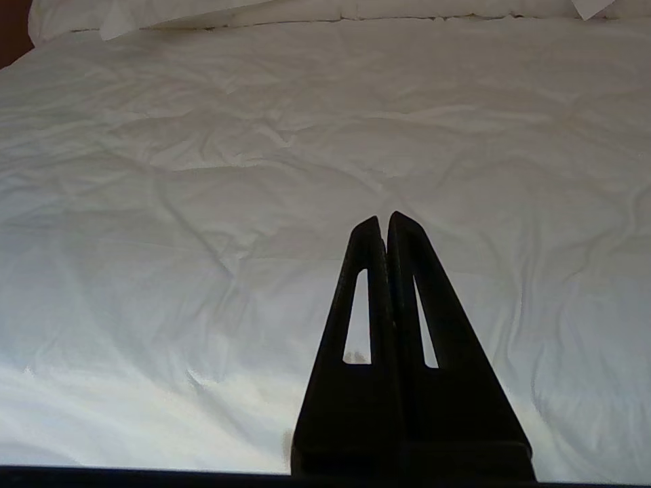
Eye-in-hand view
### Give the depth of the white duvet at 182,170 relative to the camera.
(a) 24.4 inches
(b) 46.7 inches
a

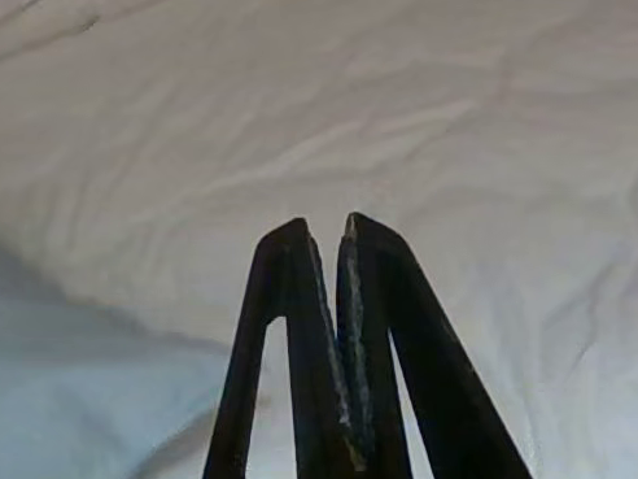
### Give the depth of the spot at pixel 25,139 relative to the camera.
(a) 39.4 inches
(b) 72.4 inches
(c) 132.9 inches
a

